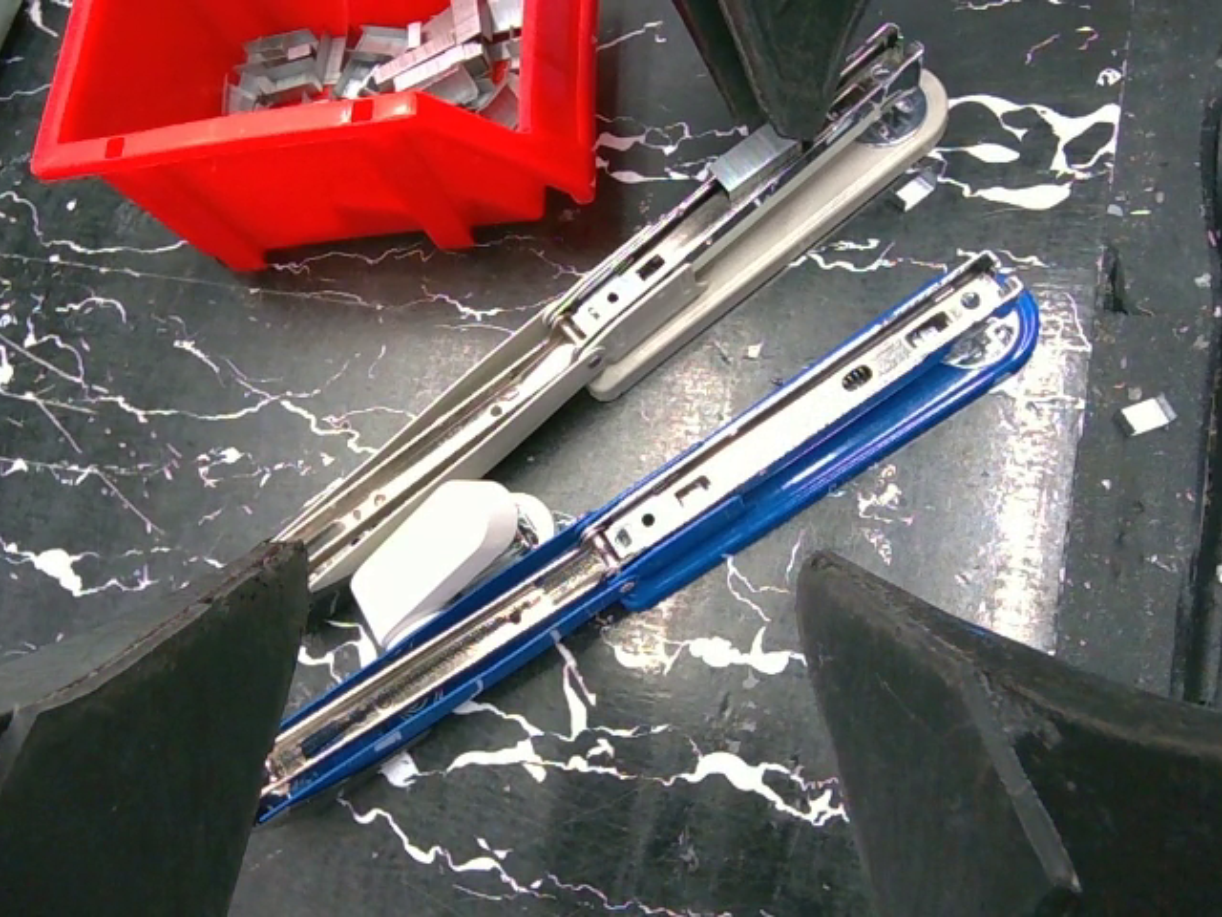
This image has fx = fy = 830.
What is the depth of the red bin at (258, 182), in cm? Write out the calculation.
Actual span ≈ 18.4 cm
Opposite edges: (39, 135), (592, 135)
Span in the image = 592 - 39 = 553 px
Depth = focal length · actual span / span in the image = 830 · 18.4 / 553 = 27.6 cm
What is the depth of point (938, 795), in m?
0.095
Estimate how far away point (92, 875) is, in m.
0.083
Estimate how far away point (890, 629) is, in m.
0.108
